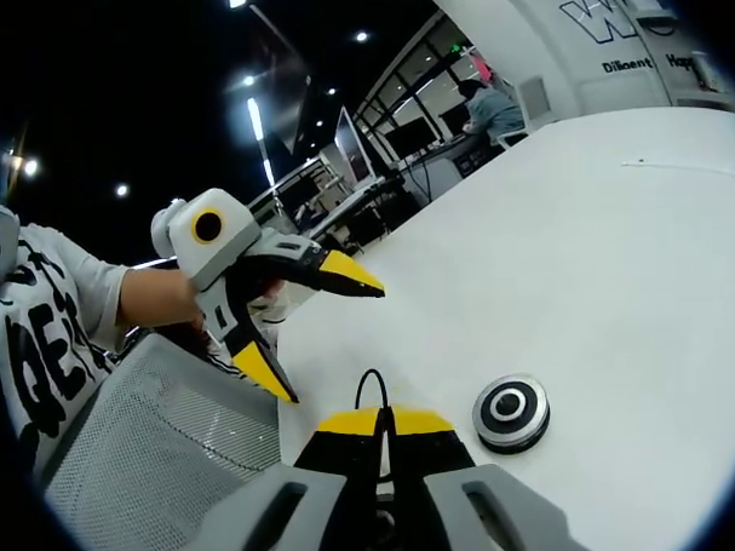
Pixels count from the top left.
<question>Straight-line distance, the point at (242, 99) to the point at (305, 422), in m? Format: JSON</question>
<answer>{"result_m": 3.310}</answer>
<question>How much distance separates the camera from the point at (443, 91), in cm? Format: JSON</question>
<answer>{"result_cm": 270.8}</answer>
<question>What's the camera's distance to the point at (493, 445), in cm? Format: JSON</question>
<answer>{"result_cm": 9.9}</answer>
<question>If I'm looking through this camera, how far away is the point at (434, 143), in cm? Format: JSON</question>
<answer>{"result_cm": 224.4}</answer>
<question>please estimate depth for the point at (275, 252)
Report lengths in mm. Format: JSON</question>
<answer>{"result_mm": 199}</answer>
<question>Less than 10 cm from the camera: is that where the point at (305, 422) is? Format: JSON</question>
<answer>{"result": false}</answer>
